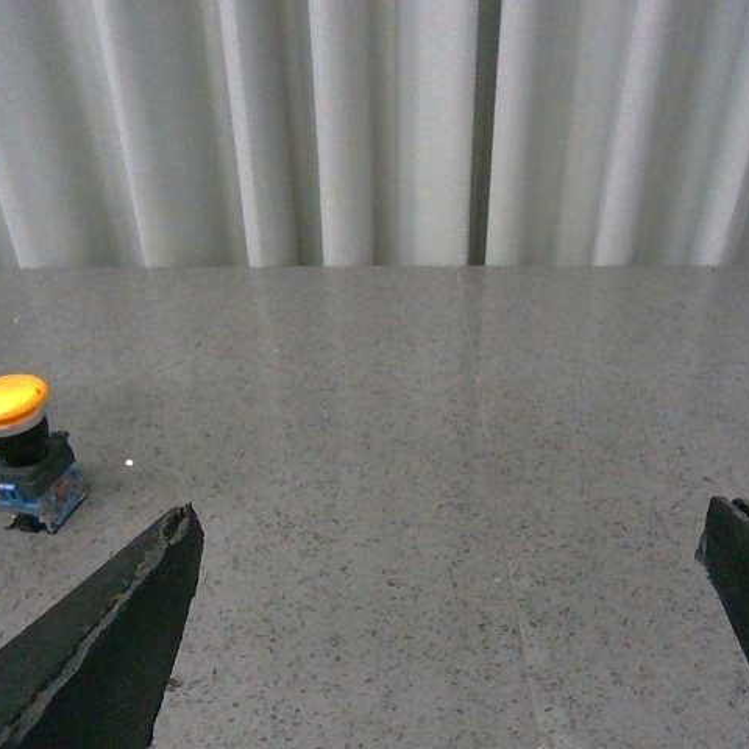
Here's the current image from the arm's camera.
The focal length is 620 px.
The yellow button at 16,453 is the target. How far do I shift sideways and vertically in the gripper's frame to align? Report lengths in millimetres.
186 mm left, then 110 mm down
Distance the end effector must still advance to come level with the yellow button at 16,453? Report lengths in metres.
0.165 m
